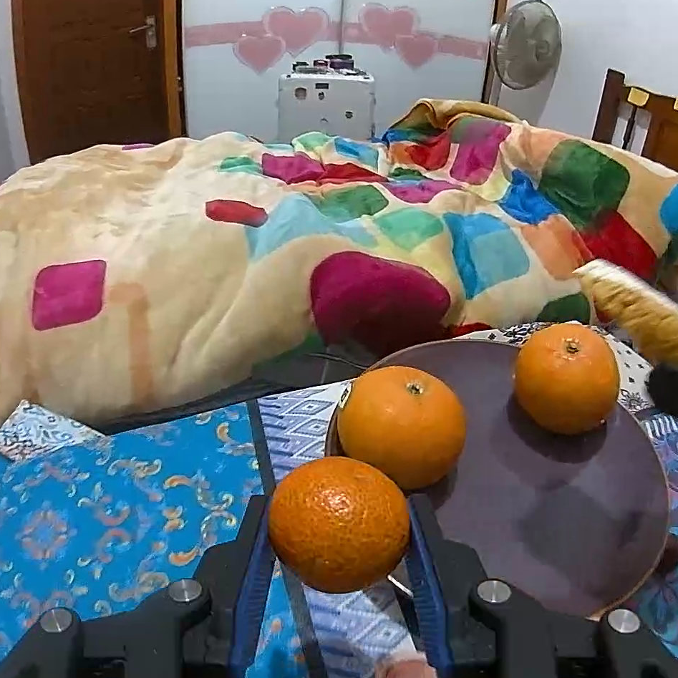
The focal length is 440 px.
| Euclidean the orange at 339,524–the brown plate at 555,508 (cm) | 16.2 |
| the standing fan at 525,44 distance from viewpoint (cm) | 114.9 |
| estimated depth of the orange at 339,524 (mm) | 97 |
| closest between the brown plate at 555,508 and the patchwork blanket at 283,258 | brown plate |
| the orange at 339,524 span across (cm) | 3.5 |
